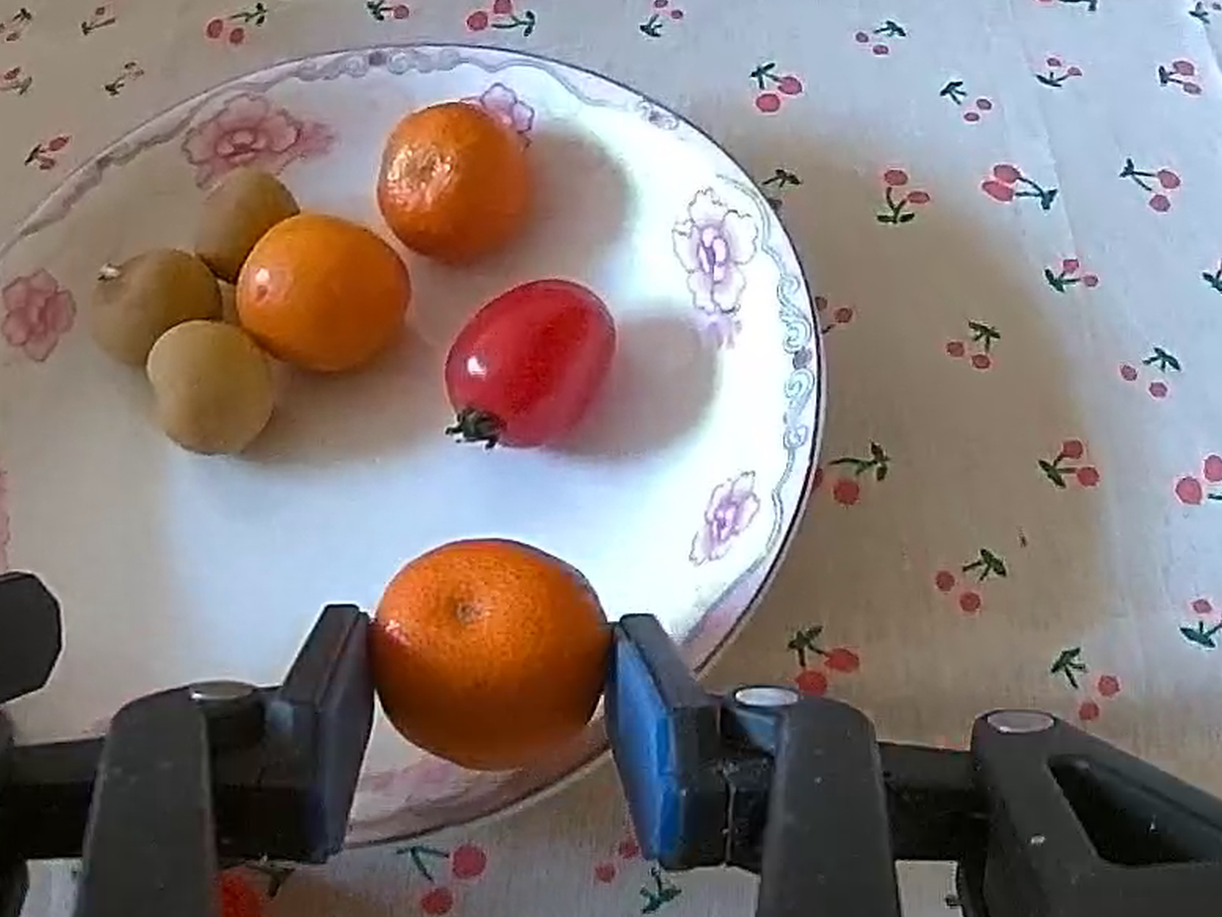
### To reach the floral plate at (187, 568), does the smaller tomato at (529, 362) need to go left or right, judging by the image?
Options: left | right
left

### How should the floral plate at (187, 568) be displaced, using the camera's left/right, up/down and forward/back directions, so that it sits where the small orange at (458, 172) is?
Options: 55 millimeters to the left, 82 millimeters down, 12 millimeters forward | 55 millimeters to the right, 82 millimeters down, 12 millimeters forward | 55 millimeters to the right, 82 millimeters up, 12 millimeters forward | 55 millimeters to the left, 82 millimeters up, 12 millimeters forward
55 millimeters to the right, 82 millimeters up, 12 millimeters forward

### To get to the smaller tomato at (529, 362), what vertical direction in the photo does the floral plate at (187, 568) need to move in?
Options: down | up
up

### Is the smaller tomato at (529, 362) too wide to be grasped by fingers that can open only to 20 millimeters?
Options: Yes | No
Yes

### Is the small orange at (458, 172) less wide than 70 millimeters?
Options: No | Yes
Yes

